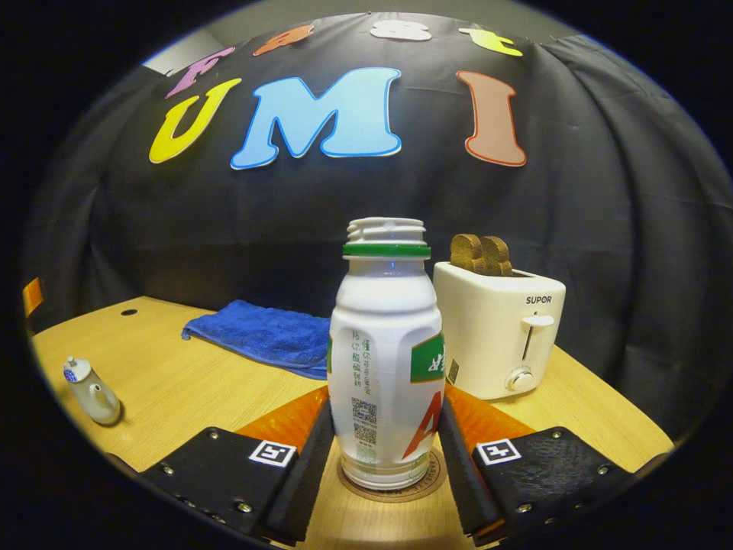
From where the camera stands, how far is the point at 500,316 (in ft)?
0.650

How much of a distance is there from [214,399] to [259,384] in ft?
0.228

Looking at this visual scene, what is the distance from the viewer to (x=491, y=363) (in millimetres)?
207

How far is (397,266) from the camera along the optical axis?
89mm

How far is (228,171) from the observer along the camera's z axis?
0.415 m

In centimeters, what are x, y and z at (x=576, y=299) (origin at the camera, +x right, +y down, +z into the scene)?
(45.6, 5.9, 38.4)

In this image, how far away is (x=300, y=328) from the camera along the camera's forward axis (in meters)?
0.406

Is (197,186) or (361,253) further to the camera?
(197,186)

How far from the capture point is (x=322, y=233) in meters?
0.424

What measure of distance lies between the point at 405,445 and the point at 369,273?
0.094m

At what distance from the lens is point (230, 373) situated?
0.907ft

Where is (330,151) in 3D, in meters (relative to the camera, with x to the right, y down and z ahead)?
(-0.069, -0.255, 0.390)

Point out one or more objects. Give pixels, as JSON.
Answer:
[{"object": "coaster", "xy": [428, 480]}]

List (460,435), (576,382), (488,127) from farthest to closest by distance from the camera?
(488,127) > (576,382) > (460,435)

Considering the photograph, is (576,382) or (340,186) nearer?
(576,382)

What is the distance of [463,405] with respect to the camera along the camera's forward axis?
0.096 m

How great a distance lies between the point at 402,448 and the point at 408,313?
7.8cm

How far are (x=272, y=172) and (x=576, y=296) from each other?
697 mm
